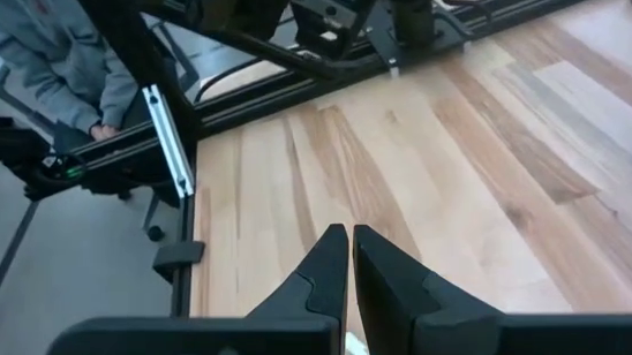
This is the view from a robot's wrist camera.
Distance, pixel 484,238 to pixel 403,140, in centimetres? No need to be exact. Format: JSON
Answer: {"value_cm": 15}
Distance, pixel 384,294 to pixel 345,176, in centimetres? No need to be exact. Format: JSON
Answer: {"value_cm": 36}
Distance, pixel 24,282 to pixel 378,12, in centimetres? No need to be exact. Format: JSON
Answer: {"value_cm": 191}
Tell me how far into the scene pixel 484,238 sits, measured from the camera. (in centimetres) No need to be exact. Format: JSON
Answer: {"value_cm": 34}
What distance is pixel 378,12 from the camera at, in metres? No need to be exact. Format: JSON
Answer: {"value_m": 0.58}
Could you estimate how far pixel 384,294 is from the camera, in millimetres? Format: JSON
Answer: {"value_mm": 73}
